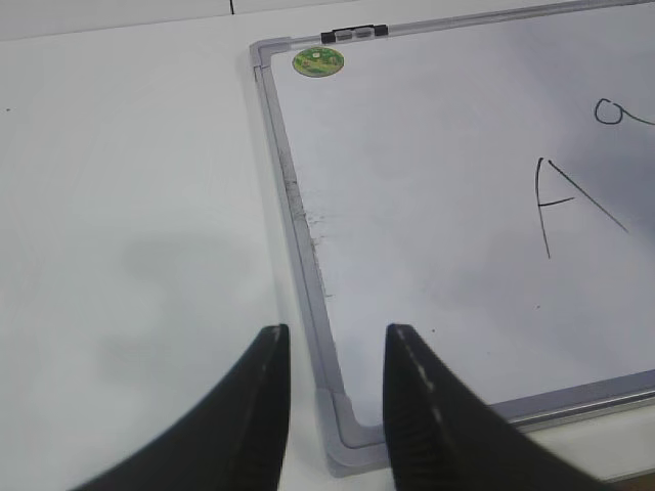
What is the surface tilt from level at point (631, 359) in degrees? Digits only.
1
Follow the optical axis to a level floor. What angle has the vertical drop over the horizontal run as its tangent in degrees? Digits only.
53
